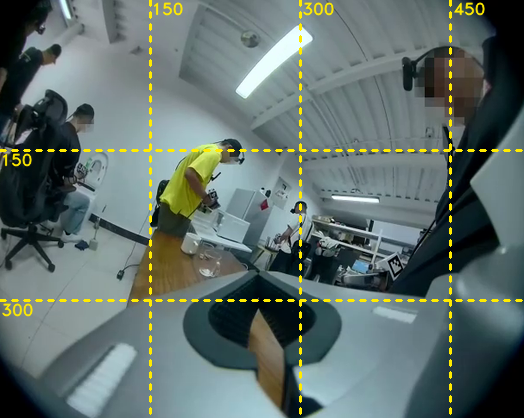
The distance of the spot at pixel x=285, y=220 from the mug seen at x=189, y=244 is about 250 centimeters.
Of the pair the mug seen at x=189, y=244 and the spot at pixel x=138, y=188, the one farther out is the spot at pixel x=138, y=188.
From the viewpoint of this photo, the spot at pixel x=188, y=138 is 164 centimeters away.
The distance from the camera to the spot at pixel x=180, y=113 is 147 centimeters.
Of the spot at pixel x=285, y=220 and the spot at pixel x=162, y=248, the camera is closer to the spot at pixel x=162, y=248.
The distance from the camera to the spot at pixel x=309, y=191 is 345 centimeters.
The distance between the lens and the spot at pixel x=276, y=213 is 272 centimeters.
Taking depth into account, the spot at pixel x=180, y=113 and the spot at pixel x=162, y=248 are 205 centimeters apart.
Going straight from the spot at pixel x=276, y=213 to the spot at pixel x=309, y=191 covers 137 centimeters.
